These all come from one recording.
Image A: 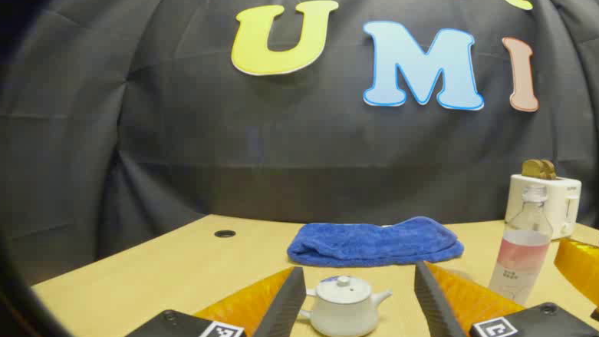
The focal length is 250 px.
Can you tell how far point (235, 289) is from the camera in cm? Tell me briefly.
Roughly 35.2 cm.
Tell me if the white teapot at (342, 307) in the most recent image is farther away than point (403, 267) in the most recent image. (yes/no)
no
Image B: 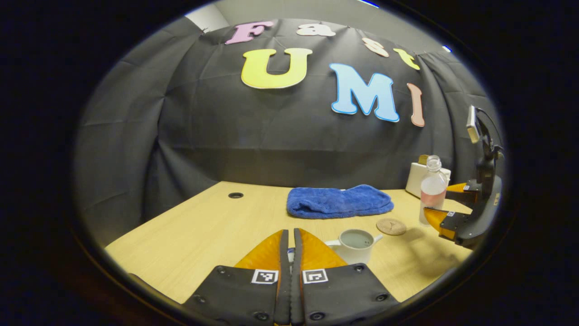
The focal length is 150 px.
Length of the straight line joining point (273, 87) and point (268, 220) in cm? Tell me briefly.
Straight line: 59.3 cm.
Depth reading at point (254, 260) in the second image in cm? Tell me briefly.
Roughly 7.9 cm from the viewpoint.
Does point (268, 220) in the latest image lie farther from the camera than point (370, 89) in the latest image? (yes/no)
no
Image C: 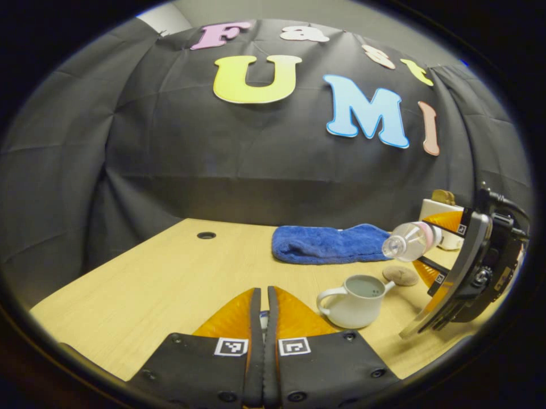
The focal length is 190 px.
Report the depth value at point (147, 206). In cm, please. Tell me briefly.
60.0 cm.
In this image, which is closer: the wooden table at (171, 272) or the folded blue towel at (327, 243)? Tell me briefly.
The wooden table is nearer.
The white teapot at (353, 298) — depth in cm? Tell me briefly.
The white teapot at (353, 298) sits about 18.4 cm away.
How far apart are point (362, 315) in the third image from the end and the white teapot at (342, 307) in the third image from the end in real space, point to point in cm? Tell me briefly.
Around 2.7 cm.
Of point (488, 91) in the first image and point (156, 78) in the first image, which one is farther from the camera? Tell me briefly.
I think point (156, 78) in the first image.
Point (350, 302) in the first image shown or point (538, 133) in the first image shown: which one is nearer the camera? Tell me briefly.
It's point (350, 302) in the first image shown.
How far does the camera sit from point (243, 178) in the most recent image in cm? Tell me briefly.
I'd estimate 61.0 cm.
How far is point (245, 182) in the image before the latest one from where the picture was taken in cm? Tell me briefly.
Depth: 65.8 cm.
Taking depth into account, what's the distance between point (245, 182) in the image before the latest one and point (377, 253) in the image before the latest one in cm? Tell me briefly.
It comes to 61.0 cm.
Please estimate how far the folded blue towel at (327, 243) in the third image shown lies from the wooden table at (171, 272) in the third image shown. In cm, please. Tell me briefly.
Best guess: 36.8 cm.
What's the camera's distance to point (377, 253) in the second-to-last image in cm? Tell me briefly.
It's roughly 21.2 cm from the lens.
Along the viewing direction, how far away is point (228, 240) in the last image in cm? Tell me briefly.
It's about 50.0 cm away.
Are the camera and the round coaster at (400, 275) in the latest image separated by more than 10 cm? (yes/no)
yes
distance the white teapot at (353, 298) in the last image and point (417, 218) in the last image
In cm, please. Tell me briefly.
It comes to 73.1 cm.
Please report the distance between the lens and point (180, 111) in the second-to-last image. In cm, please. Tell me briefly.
The camera is 51.7 cm from point (180, 111) in the second-to-last image.
